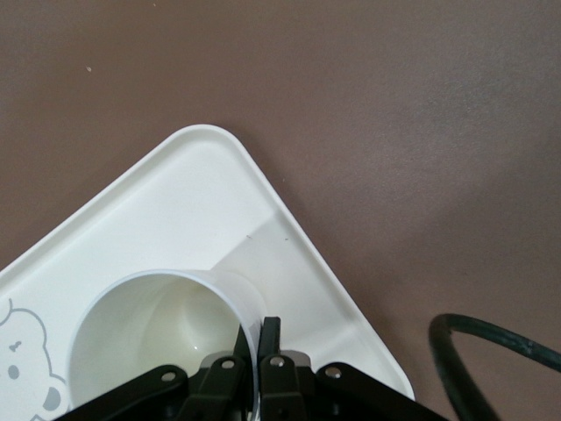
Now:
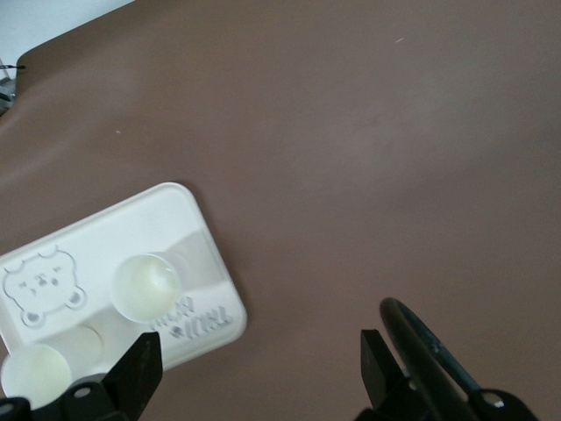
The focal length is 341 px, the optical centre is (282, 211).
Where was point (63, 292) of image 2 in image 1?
[31, 391]
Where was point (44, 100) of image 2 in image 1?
out of view
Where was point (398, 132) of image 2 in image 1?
out of view
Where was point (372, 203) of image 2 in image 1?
out of view
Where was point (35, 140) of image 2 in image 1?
out of view
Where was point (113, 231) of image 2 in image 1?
[104, 251]
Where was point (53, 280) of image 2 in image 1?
[12, 369]
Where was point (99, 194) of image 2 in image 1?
[72, 186]
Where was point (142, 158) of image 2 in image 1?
[138, 100]
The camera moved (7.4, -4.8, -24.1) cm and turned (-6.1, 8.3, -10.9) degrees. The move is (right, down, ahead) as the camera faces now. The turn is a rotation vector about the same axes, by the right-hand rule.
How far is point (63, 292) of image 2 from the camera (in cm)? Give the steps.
Same point in image 1: (31, 391)
Lens distortion: small
With the camera's turn undone = (31, 391) rotated by (6.1, -8.3, 10.9) degrees = (-71, 309)
Parallax in x = -71 - 63 = -134 px
Pixels from centre = -71 - 282 = -353 px
Depth = (focal length * move right - pixels from centre * move ahead) / parallax = (341 * 7.4 - (-353) * (-24.1)) / (-134) = (2523.4 - 8507.3) / (-134) = -5983.9 / (-134) = 44.7 cm
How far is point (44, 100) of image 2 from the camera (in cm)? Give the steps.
Same point in image 1: out of view, so can't triangulate
Estimated depth ≈ 44.3 cm
